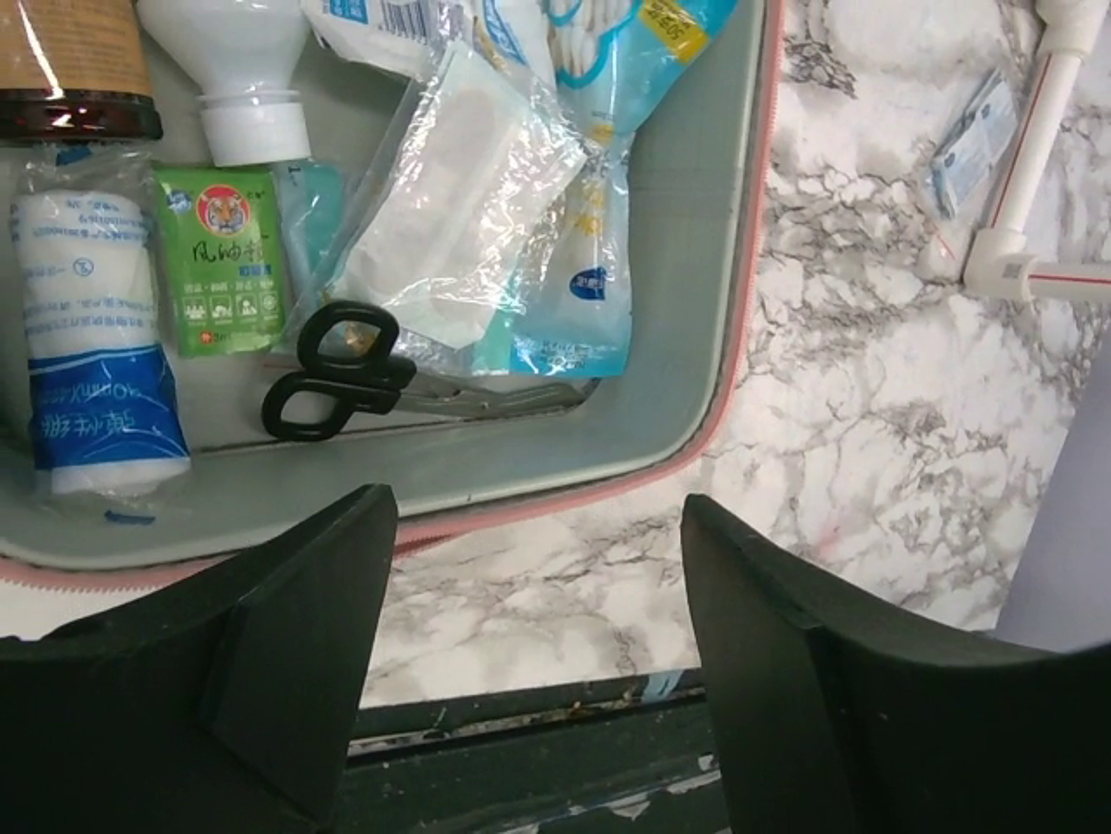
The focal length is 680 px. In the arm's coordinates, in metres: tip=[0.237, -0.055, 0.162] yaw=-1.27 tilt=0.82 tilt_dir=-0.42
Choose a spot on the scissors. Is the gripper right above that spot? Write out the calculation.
Scissors: at (375, 381)
Going straight down, the gripper lands at: (343, 397)
Gap right in the image ≈ 0.012 m
Gap up in the image ≈ 0.005 m
Image right, in the arm's axes = (cos(yaw), sin(yaw)) = (cos(-1.27), sin(-1.27)) = (0.296, -0.955)
Image up, in the arm's axes = (-sin(yaw), cos(yaw)) = (0.955, 0.296)
Move = gap right × image right + gap up × image up = 0.012 × (0.296, -0.955) + 0.005 × (0.955, 0.296) = (0.008, -0.010) m
Target = tip + move = (0.237, -0.055) + (0.008, -0.010) = (0.245, -0.065) m
Distance to move = √(0.008² + (-0.010)²) = 0.013 m
Lined up (within 0.02 m)? 0.013 < 0.02, so yes
